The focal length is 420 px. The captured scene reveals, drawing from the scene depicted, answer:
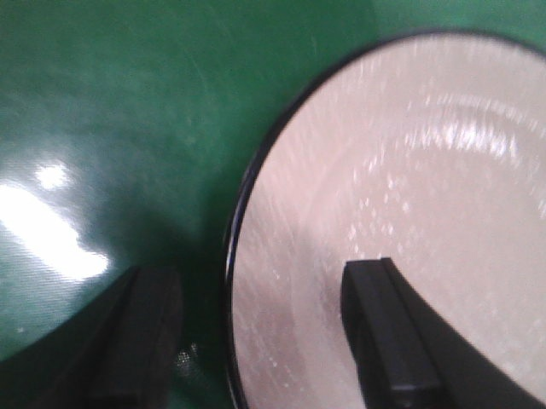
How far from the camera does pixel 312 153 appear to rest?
7.04 inches

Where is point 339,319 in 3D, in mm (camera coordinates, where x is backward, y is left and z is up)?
(-177, -31, -56)

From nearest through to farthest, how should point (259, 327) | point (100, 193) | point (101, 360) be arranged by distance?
1. point (101, 360)
2. point (259, 327)
3. point (100, 193)

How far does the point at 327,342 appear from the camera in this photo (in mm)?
173

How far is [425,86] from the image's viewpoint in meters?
0.199

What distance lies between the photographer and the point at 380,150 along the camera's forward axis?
0.657 feet

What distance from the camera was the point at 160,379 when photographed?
82 millimetres

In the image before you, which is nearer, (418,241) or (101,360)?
(101,360)

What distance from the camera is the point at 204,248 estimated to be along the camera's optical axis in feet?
0.598

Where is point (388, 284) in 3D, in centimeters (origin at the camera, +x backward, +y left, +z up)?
(-9.3, -2.7, -2.1)

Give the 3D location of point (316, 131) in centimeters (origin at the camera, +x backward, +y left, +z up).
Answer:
(-18.1, -2.2, 2.4)

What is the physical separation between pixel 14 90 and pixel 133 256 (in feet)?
0.296

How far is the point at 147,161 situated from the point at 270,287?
7.9cm

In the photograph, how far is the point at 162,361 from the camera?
3.29 inches

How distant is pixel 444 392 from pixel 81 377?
57 millimetres

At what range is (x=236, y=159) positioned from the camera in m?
0.191

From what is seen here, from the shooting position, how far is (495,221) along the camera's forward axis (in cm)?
21.7

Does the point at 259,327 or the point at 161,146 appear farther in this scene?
the point at 161,146

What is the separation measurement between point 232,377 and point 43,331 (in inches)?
3.39

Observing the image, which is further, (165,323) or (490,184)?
(490,184)

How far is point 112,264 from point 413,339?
0.477 ft

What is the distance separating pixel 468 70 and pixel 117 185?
173 mm

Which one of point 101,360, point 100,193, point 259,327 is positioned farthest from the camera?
point 100,193
